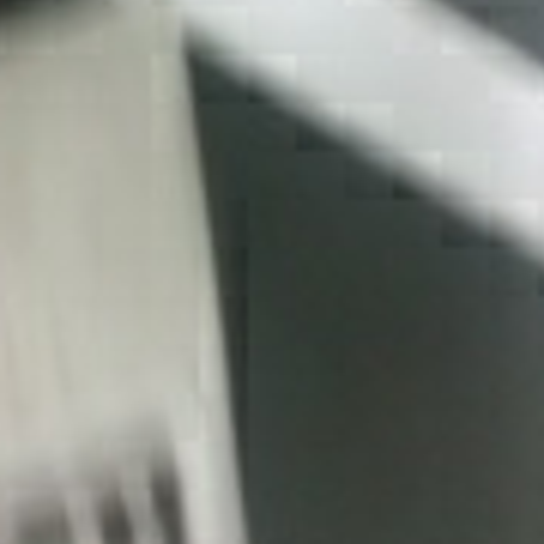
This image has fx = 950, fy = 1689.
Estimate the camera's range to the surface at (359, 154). 10.3 centimeters.
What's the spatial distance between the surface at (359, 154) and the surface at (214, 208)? 1.6 centimeters.
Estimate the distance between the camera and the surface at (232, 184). 10.2 centimeters.
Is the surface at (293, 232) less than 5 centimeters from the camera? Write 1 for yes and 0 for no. 0
